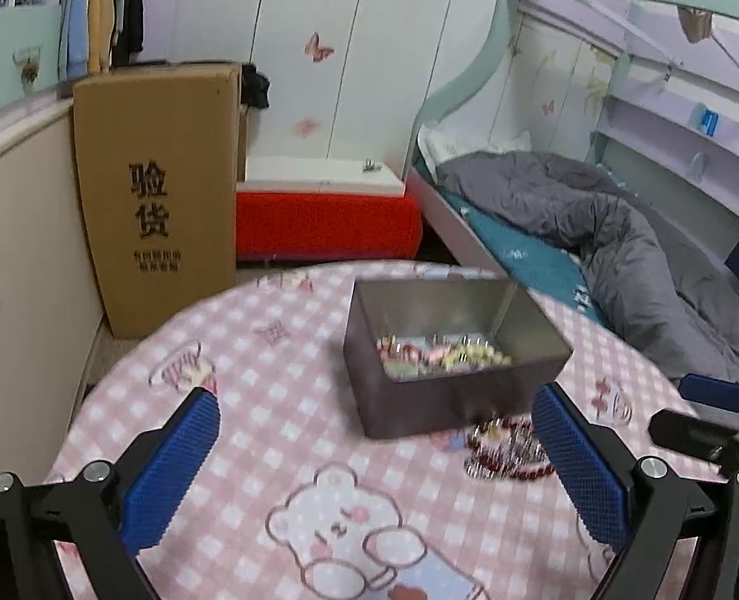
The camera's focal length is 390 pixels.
<question>What distance separates the surface at 155,196 from the camera?</question>
<answer>I'd estimate 0.887 meters.</answer>
<question>Tell me how far into the scene the surface at 414,131 sits, measured from the camera.</question>
<answer>Roughly 1.659 meters from the viewpoint.</answer>
<question>Distance from camera: which is greater, the surface at 383,384 or the surface at 592,280?</question>
<answer>Looks like the surface at 592,280.</answer>
<question>What's the distance from my viewpoint to the surface at 574,221?</question>
<answer>It's roughly 1.151 meters from the lens.</answer>
<question>So is the surface at 106,437 further from the camera than 0.45 meters, would you say?</question>
<answer>no</answer>
<question>Compute the norm of the vector from the surface at 383,384 to the surface at 155,196.</question>
<answer>Roughly 0.935 meters.</answer>
